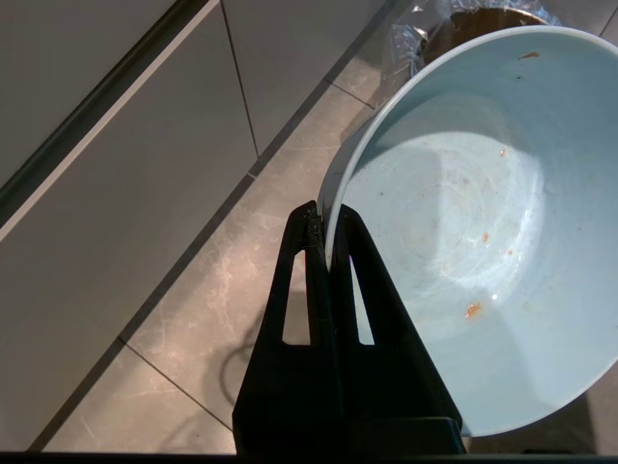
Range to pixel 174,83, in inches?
13.9 in or so.
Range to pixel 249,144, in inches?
22.7 in or so.
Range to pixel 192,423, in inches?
24.6 in or so.
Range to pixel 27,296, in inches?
13.2 in or so.
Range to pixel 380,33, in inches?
32.1 in or so.
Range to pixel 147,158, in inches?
15.0 in or so.
